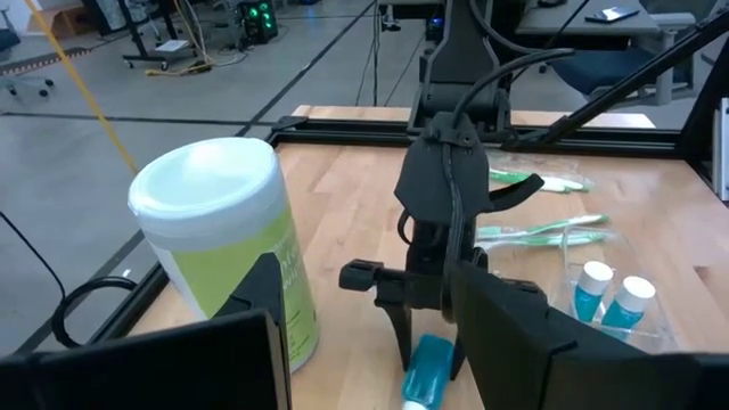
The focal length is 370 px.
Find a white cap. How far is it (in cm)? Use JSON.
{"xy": [596, 277], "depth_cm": 31.1}
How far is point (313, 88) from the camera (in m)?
3.223
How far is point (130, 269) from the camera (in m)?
1.668
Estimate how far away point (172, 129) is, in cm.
279.2
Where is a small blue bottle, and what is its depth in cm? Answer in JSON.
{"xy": [623, 314], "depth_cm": 30.8}
